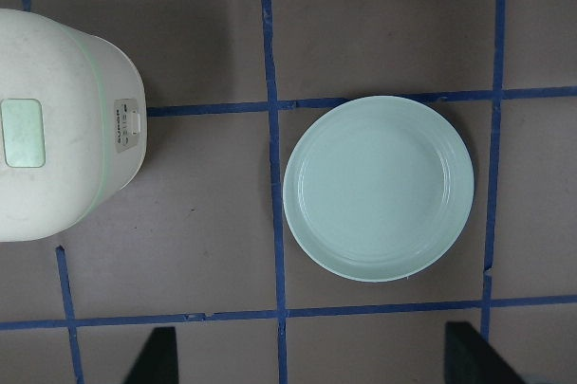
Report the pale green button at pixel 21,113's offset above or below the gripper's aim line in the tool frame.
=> up: 0.087 meters
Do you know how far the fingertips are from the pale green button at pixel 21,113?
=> 0.240 meters
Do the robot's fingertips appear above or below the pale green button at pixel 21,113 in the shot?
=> below
